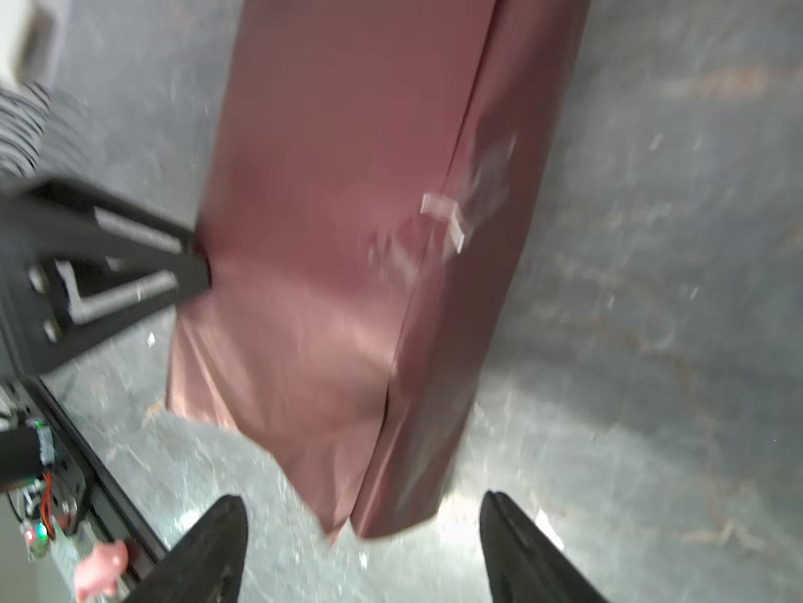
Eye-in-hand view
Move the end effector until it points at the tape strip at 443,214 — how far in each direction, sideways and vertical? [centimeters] Correction is 2.5 cm to the right and 6.4 cm up.
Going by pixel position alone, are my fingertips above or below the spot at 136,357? The fingertips appear below the spot at 136,357 in the image.
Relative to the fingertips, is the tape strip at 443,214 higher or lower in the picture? The tape strip at 443,214 is higher in the picture.
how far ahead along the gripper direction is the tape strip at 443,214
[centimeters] Around 5.0 cm to go.
